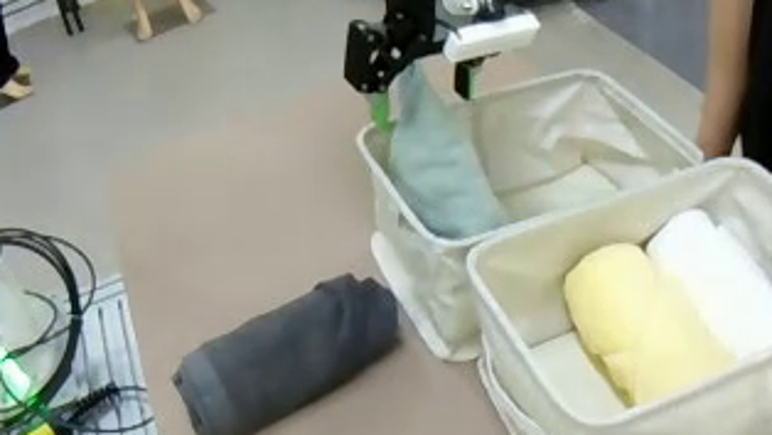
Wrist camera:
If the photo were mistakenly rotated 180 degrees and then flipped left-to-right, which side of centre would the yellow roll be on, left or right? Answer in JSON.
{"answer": "right"}
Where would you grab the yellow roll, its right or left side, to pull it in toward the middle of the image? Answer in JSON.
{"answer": "left"}
